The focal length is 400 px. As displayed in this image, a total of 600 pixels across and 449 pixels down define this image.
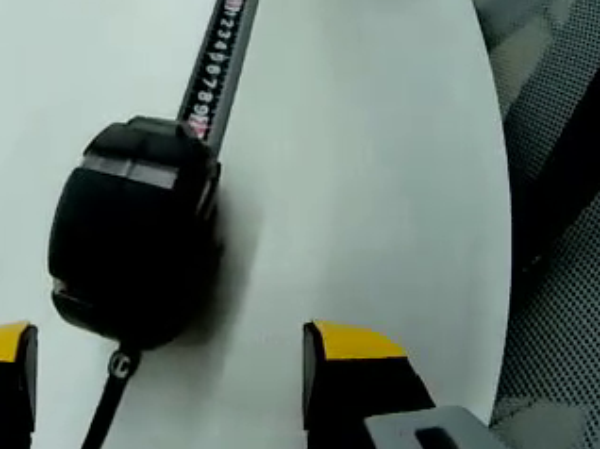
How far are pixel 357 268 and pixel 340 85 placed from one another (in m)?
0.12

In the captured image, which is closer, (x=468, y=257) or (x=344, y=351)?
(x=344, y=351)

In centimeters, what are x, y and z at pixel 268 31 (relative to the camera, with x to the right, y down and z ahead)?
(-1.7, -13.2, 25.3)

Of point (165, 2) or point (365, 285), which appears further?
point (165, 2)

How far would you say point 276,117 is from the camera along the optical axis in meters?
0.23

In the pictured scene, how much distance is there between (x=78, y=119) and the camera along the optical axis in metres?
0.21

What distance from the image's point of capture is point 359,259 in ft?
0.72

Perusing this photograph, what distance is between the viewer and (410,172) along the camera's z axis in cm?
24.1

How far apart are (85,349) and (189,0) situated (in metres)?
0.24

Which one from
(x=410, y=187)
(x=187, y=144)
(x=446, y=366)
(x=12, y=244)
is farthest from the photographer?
(x=410, y=187)

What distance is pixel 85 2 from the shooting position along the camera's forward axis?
9.23 inches

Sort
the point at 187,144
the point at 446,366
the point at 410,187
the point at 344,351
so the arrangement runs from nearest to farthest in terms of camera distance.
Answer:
the point at 344,351
the point at 187,144
the point at 446,366
the point at 410,187

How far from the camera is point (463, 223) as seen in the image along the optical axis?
0.784 ft

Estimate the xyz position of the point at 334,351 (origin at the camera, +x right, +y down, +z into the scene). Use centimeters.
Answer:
(1.1, 3.3, 10.2)

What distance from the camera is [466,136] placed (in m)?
0.26

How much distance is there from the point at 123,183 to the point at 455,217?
0.20 m

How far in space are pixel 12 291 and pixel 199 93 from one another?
0.510ft

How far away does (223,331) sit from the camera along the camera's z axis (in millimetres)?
189

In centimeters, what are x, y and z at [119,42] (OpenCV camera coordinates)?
(-11.9, -12.3, 22.8)

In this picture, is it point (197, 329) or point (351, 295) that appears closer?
point (197, 329)

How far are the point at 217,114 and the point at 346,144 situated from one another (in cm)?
7.9

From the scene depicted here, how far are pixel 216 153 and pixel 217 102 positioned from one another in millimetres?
30

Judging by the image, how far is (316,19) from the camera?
26.4 centimetres
